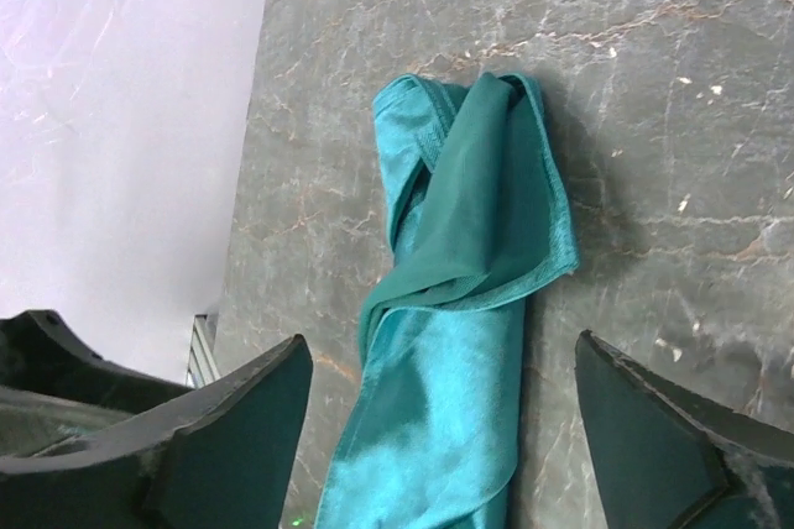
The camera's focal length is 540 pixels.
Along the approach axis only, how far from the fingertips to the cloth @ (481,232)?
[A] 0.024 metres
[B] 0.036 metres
[B] 0.036 metres

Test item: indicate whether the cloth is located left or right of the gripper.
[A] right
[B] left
[A] right

